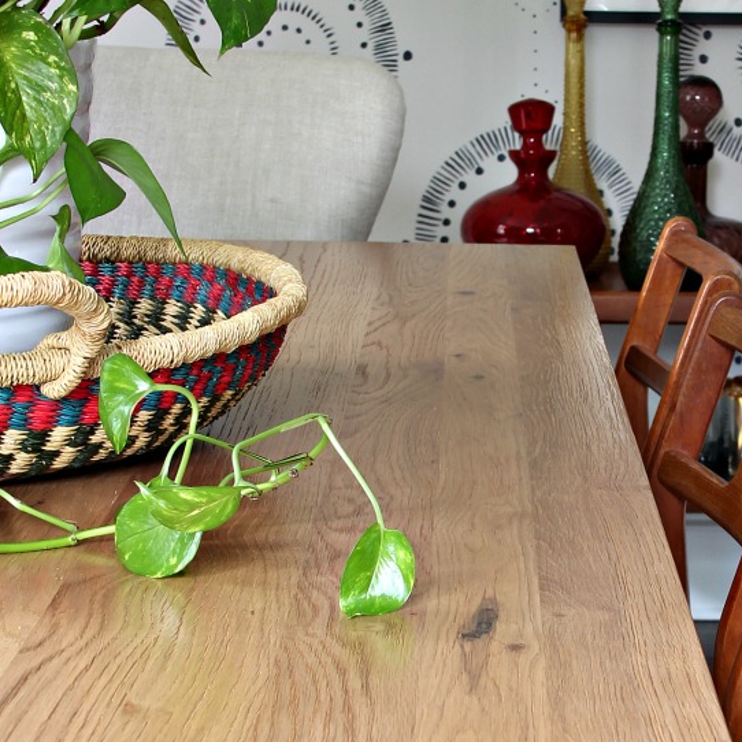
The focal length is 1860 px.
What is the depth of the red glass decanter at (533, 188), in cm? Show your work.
Opposite edges: (539, 99), (477, 243)
Real span ~ 23.8 cm
Span in the image = sqrt((539 - 477)**2 + (243 - 99)**2) = 157 px
Depth = focal length * real span / span in the image = 1860 * 23.8 / 157 = 282.0 cm
